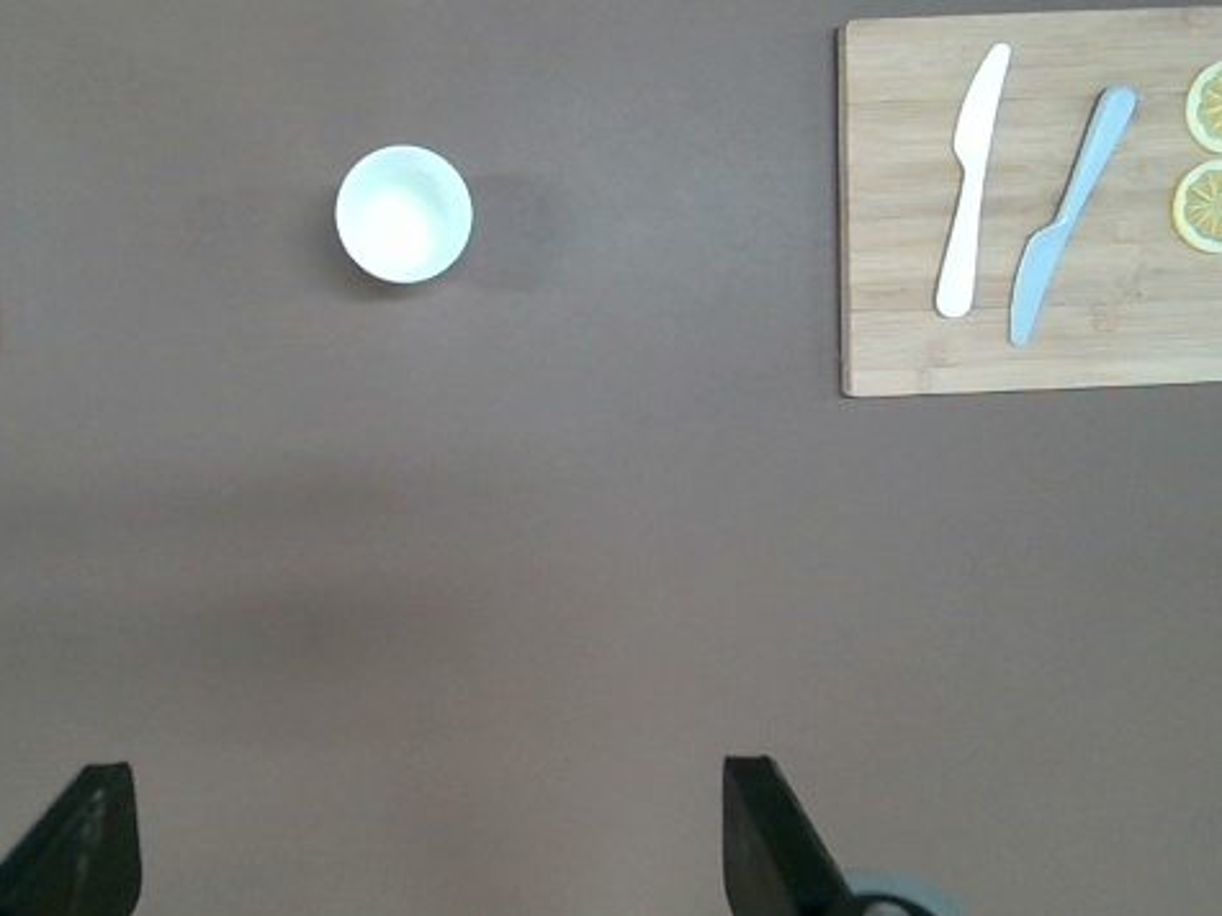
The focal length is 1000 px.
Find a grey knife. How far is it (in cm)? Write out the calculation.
Position in the image: (1115, 104)
Edge pixels: (1011, 327), (1121, 86)
Size in pixels = √((1121 - 1011)² + (327 - 86)²) = 265 px
True size ≈ 16.5 cm
Depth = focal length × true size / size in pixels = 1000 × 16.5 / 265 = 62.3 cm
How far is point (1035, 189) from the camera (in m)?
0.632
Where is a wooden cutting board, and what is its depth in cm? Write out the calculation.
Position in the image: (1143, 310)
Edge pixels: (1071, 14), (1084, 385)
Size in pixels = √((1084 - 1071)² + (385 - 14)²) = 371 px
True size ≈ 23.6 cm
Depth = focal length × true size / size in pixels = 1000 × 23.6 / 371 = 63.6 cm
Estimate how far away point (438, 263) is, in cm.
57.3
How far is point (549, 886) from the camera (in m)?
0.685
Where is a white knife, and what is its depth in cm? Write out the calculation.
Position in the image: (971, 142)
Edge pixels: (948, 317), (988, 53)
Size in pixels = √((988 - 948)² + (317 - 53)²) = 267 px
True size ≈ 16.8 cm
Depth = focal length × true size / size in pixels = 1000 × 16.8 / 267 = 62.9 cm
